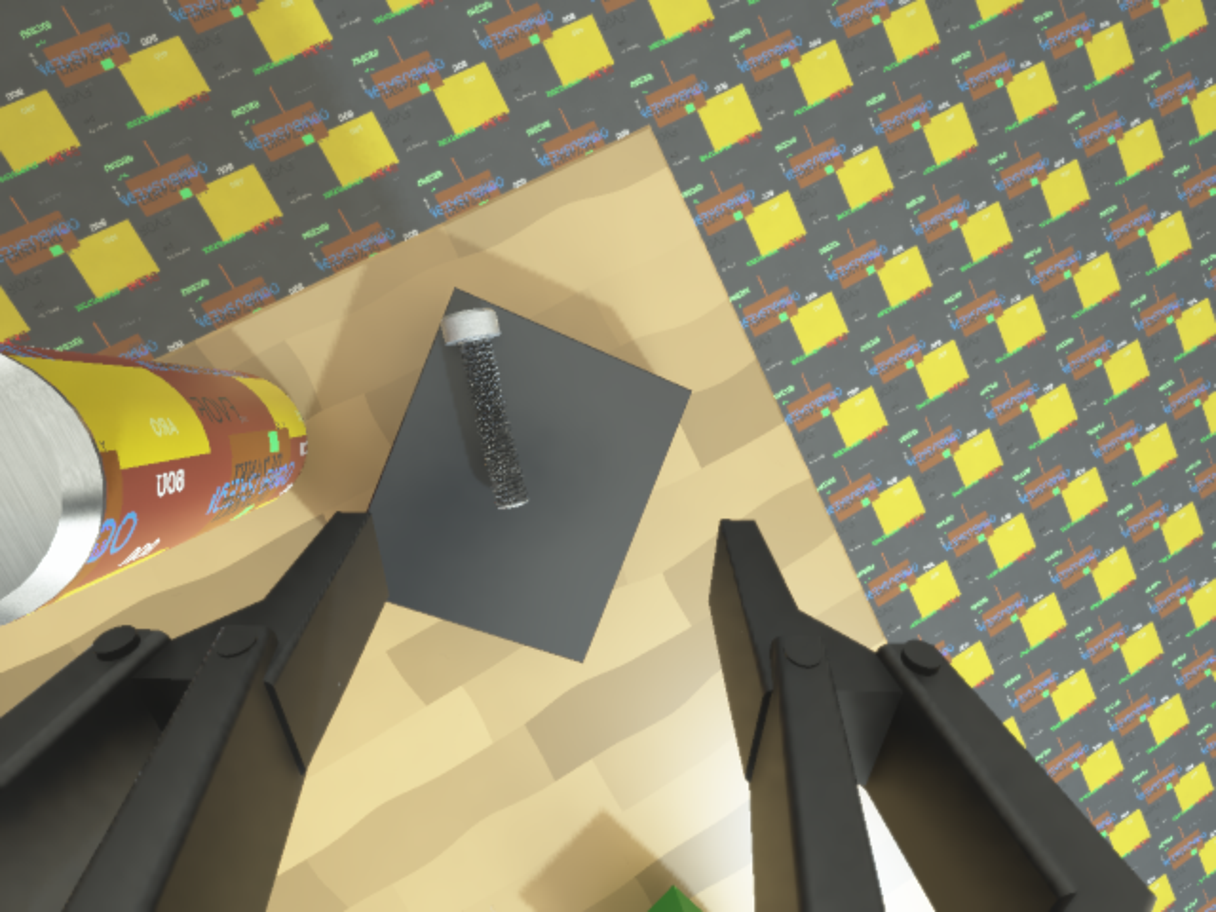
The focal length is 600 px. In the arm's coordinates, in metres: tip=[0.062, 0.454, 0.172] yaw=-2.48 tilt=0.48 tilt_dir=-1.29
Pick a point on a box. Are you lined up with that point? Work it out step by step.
Box: pixel (570, 474)
Spot straight below the gripper: (519, 483)
Offset right in the image ≈ 0.020 m
Offset up in the image ≈ 0.002 m
Image right, in the arm's axes = (cos(yaw), sin(yaw)) = (cos(-2.48), sin(-2.48)) = (-0.789, -0.614)
Image up, in the arm's axes = (-sin(yaw), cos(yaw)) = (0.614, -0.789)
Move = offset right × image right + offset up × image up = 0.020 × (-0.789, -0.614) + 0.002 × (0.614, -0.789) = (-0.015, -0.014) m
Goal = tip + move = (0.062, 0.454) + (-0.015, -0.014) = (0.047, 0.440) m
Distance to move = √((-0.015)² + (-0.014)²) = 0.021 m
Lined up (within 0.02 m)? 0.021 ≥ 0.02, so no
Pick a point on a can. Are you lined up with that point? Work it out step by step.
Can: pixel (126, 464)
Spot straight below the gripper: (519, 483)
Offset right in the image ≈ -0.080 m
Offset up in the image ≈ 0.015 m
Image right, in the arm's axes = (cos(yaw), sin(yaw)) = (cos(-2.48), sin(-2.48)) = (-0.789, -0.614)
Image up, in the arm's axes = (-sin(yaw), cos(yaw)) = (0.614, -0.789)
Move = offset right × image right + offset up × image up = -0.080 × (-0.789, -0.614) + 0.015 × (0.614, -0.789) = (0.072, 0.037) m
Goal = tip + move = (0.062, 0.454) + (0.072, 0.037) = (0.134, 0.491) m
Distance to move = √(0.072² + 0.037²) = 0.081 m
Lined up (within 0.02 m)? 0.081 ≥ 0.02, so no
